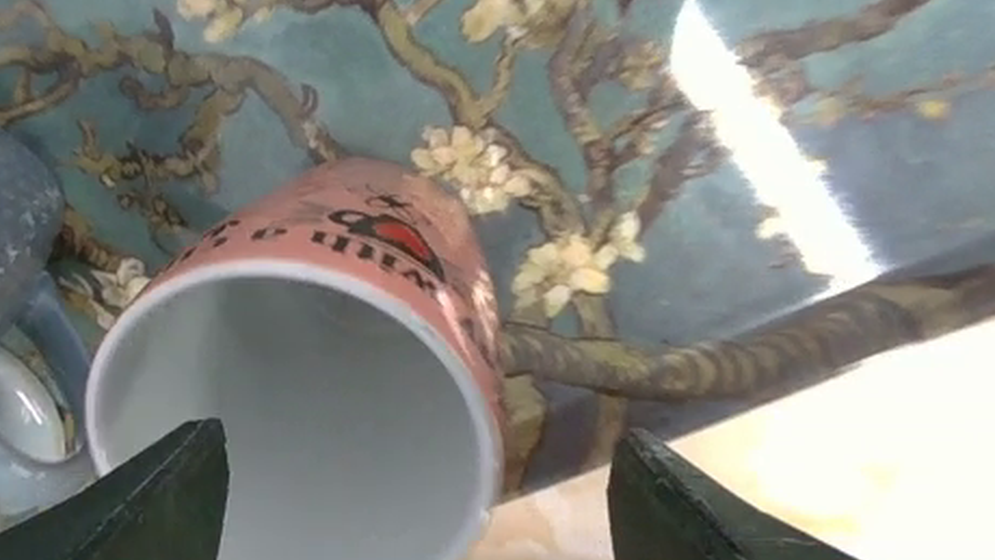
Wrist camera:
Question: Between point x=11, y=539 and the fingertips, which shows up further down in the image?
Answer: point x=11, y=539

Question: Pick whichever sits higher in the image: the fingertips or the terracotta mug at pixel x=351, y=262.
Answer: the terracotta mug at pixel x=351, y=262

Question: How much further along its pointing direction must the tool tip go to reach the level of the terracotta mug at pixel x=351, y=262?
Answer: 0.014 metres

